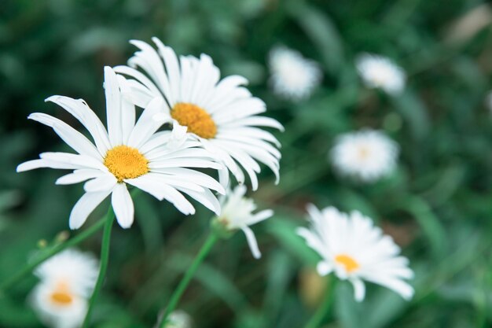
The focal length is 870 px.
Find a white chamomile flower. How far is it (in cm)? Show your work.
Pixel: (126, 156)
Edges: (30, 117), (223, 189)
Size in the image = sqrt((223 - 30)^2 + (189 - 117)^2) = 206 px
Real size: about 6.8 cm
Depth = focal length * real size / size in the image = 870 * 6.8 / 206 = 28.7 cm
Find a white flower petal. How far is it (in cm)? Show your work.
Pixel: (113, 107)
Edges: (109, 67), (115, 145)
Size in the image = sqrt((115 - 109)^2 + (145 - 67)^2) = 78 px
Real size: about 2.7 cm
Depth = focal length * real size / size in the image = 870 * 2.7 / 78 = 30.1 cm
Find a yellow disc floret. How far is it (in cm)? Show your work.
Pixel: (194, 119)
Edges: (174, 106), (216, 133)
Size in the image = sqrt((216 - 174)^2 + (133 - 106)^2) = 50 px
Real size: about 1.9 cm
Depth = focal length * real size / size in the image = 870 * 1.9 / 50 = 33.1 cm
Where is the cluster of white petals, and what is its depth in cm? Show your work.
Pixel: (356, 251)
Edges: (309, 219), (413, 289)
Size in the image = sqrt((413 - 309)^2 + (289 - 219)^2) = 125 px
Real size: about 5.5 cm
Depth = focal length * real size / size in the image = 870 * 5.5 / 125 = 38.3 cm
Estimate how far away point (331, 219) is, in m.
0.388
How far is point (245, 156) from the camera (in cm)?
31.3
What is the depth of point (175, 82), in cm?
33.3
